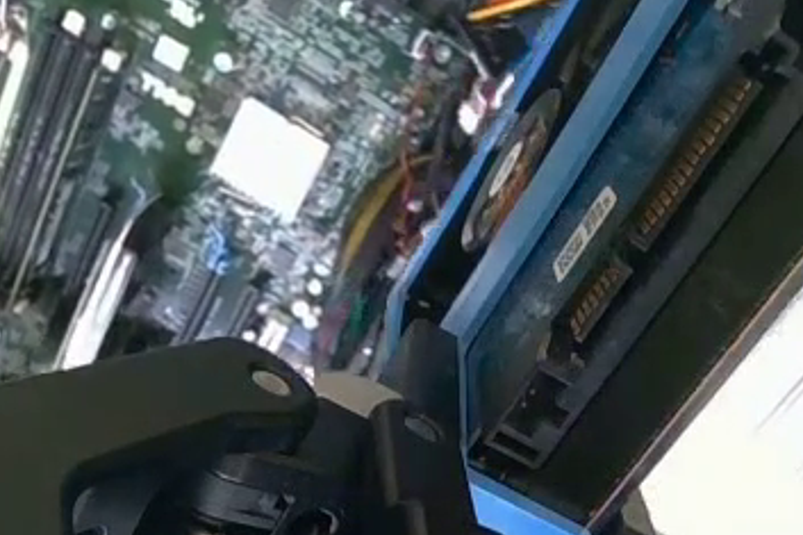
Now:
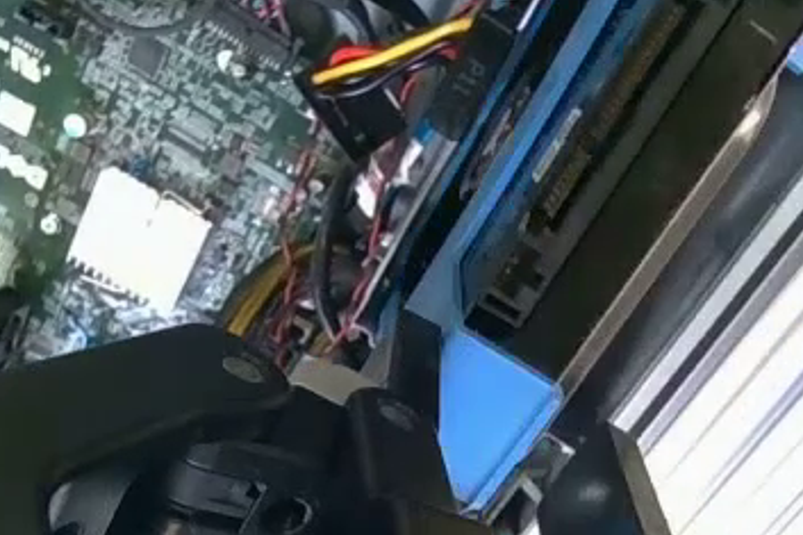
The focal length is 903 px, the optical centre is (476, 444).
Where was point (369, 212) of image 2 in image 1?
[470, 130]
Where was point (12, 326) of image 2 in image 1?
[157, 233]
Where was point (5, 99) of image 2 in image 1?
[164, 41]
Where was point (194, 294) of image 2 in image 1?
[310, 204]
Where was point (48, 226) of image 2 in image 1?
[193, 147]
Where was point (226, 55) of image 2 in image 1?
[347, 5]
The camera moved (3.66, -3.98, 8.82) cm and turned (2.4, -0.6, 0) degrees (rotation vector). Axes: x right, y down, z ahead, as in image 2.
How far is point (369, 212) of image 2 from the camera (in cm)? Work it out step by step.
Match in image 1: (470, 130)
Lens distortion: small
With the camera's turn undone = (470, 130) rotated by (-2.4, 0.6, 0) degrees = (479, 172)
Shift in x = 479 - 369 = 110 px
Pixels from centre = 479 - 476 = 3 px
Depth = (focal length × move right - pixels from centre × move ahead) / shift = (903 × 3.66 - 3 × 8.82) / 110 = (3304.98 - 26.46) / 110 = 3278.52 / 110 = 29.8 cm
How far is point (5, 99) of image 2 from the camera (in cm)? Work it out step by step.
Match in image 1: (164, 41)
Lens distortion: small
With the camera's turn undone = (164, 41) rotated by (-2.4, 0.6, 0) degrees = (180, 87)
Shift in x = 180 - 5 = 175 px
Pixels from centre = 180 - 476 = -296 px
Depth = (focal length × move right - pixels from centre × move ahead) / shift = (903 × 3.66 - (-296) × 8.82) / 175 = (3304.98 - (-2610.72)) / 175 = 5915.7 / 175 = 33.8 cm
